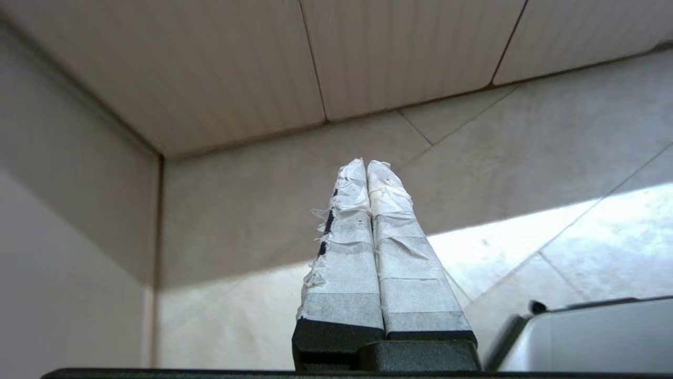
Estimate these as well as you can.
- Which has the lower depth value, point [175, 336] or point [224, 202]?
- point [175, 336]
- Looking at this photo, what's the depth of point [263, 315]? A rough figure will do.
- approx. 74 centimeters
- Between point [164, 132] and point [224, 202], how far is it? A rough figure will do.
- approx. 21 centimeters
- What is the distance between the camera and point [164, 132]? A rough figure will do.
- approx. 78 centimeters
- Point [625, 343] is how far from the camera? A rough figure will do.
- approx. 43 centimeters
